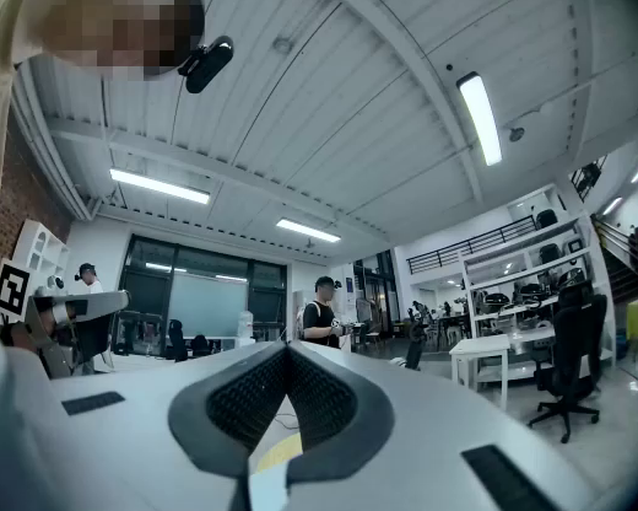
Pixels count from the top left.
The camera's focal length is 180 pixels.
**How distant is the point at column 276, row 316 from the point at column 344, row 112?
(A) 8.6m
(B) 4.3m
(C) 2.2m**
B

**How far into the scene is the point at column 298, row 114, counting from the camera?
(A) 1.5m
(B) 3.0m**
A

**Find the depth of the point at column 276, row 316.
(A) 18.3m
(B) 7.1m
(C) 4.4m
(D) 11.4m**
C

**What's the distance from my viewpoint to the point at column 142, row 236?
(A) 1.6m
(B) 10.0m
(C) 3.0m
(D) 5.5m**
C

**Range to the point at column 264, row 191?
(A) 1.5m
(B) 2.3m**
B

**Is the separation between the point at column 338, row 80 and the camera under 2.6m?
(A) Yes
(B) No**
A

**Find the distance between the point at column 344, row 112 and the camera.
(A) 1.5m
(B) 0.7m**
A

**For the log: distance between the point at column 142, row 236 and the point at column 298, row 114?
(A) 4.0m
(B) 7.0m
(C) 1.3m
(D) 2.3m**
A

